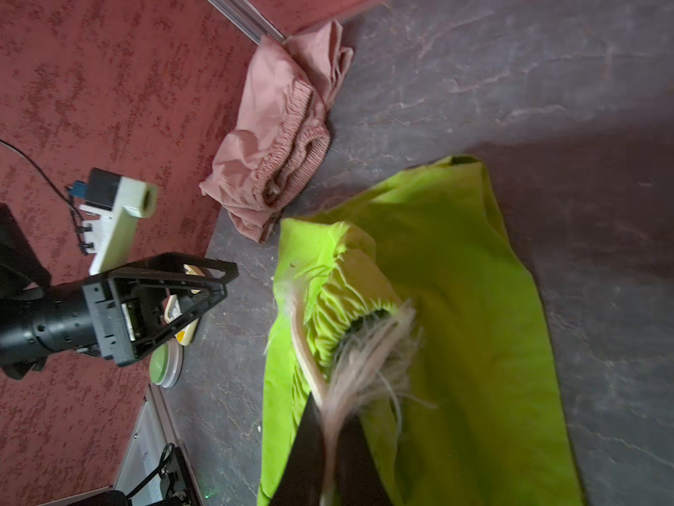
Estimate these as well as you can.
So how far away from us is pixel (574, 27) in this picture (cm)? 22.6 cm
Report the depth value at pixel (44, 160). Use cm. 42.9 cm
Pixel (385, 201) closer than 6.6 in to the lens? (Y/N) N
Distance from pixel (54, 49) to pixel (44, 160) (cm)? 15.6 cm
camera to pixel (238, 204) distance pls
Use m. 0.470 m
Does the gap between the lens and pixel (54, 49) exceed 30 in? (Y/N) N
